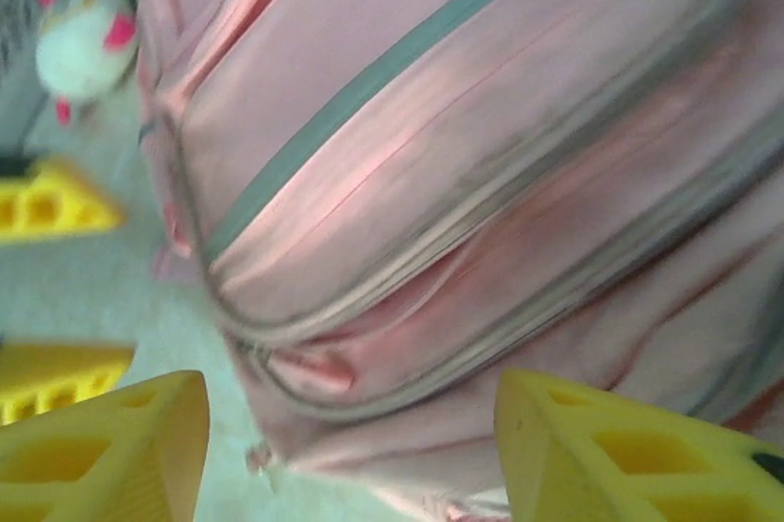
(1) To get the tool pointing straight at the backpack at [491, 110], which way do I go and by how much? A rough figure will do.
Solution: 40 mm right; 24 mm up.
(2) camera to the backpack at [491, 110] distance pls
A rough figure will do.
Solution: About 156 mm.
